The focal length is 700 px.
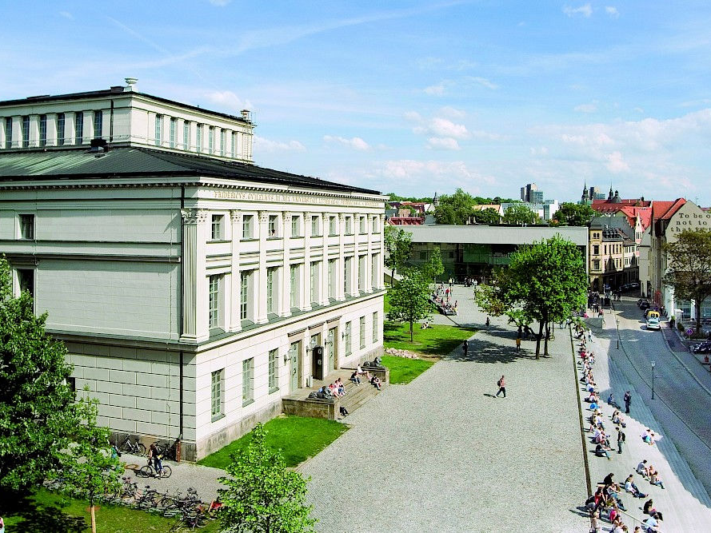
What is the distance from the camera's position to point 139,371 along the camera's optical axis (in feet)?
113

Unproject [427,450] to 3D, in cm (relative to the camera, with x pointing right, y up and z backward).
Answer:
(364, -932, -3577)

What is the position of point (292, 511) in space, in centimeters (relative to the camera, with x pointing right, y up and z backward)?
(-177, -686, -1965)

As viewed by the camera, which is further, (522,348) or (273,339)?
(522,348)

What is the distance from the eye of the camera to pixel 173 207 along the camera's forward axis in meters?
33.9

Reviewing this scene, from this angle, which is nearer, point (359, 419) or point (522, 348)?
point (359, 419)

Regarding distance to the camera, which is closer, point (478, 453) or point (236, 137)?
point (478, 453)

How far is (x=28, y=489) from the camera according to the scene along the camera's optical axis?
2835 centimetres

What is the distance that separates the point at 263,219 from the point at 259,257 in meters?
2.18

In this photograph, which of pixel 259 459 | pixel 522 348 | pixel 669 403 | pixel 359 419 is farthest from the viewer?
pixel 522 348

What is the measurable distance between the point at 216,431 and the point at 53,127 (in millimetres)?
24924

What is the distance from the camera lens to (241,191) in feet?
122

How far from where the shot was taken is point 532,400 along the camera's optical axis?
47101mm

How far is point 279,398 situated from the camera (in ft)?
137

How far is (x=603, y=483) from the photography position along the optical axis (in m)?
32.1

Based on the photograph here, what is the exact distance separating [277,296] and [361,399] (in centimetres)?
918

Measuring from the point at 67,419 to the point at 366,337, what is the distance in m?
35.2

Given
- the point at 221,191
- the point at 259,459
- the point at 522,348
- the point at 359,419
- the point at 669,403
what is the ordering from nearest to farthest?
the point at 259,459, the point at 221,191, the point at 359,419, the point at 669,403, the point at 522,348

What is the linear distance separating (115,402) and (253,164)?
90.3 ft

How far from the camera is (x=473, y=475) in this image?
32.4m

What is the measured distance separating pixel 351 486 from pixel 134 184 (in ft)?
57.9

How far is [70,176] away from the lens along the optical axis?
116 ft

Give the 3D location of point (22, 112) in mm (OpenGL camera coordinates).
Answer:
(-22763, 10560, -47750)
